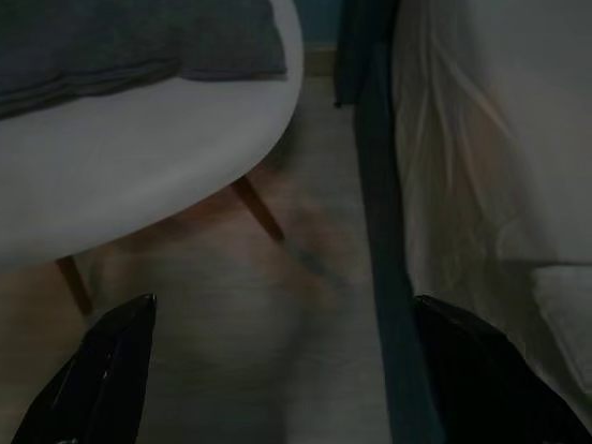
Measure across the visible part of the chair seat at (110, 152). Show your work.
Physical size: about 13.0 cm
Edges: (88, 97), (141, 226)
Apparent size = sqrt((141 - 88)^2 + (226 - 97)^2) = 139 px
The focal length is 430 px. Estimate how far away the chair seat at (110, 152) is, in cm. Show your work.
Depth = focal length * physical size / apparent size = 430 * 13.0 / 139 = 40.2 cm
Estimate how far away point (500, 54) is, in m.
0.371
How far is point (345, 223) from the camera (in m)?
0.808
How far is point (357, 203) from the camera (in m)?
0.817
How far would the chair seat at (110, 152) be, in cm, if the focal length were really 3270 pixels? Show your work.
Depth = focal length * physical size / apparent size = 3270 * 13.0 / 139 = 305.8 cm
